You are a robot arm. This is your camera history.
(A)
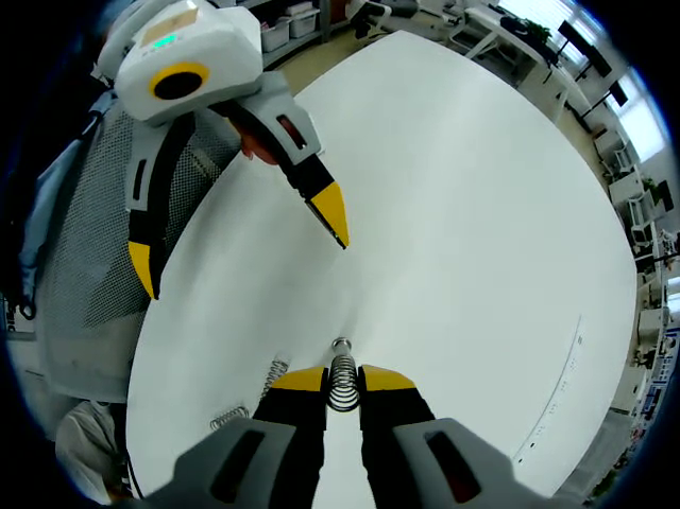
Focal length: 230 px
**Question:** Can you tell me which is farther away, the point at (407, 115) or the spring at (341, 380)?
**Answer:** point at (407, 115)

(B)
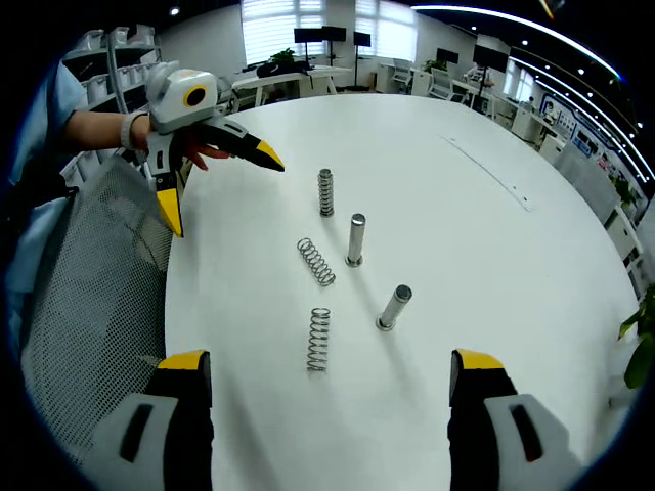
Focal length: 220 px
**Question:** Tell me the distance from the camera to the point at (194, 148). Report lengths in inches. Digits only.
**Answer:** 8.9

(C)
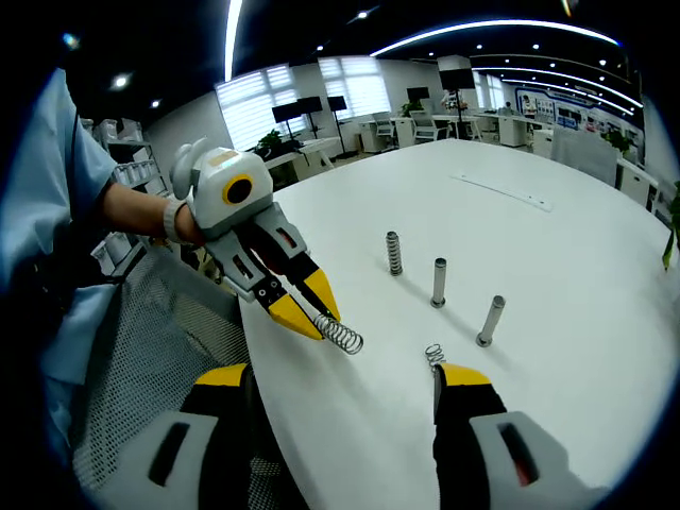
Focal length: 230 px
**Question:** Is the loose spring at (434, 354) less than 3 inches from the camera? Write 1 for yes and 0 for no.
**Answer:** 0

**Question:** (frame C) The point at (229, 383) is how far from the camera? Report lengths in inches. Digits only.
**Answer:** 3.0

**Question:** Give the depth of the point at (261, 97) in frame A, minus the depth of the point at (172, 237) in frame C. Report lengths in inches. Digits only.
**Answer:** -4.5

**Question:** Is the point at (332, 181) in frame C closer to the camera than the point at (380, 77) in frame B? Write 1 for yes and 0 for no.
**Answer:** 1

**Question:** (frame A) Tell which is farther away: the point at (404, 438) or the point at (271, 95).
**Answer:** point at (271, 95)

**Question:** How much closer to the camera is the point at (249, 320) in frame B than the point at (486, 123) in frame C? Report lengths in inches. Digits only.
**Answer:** 142.5

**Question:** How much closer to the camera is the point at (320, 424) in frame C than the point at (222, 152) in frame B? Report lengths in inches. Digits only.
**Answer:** 3.2

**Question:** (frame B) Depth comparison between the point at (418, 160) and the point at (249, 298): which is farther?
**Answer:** point at (418, 160)

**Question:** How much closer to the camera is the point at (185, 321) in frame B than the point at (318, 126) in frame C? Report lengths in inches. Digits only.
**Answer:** 147.1

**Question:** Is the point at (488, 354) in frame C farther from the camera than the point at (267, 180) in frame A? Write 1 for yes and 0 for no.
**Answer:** 0

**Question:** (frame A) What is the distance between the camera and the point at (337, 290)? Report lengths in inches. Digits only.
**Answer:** 8.2

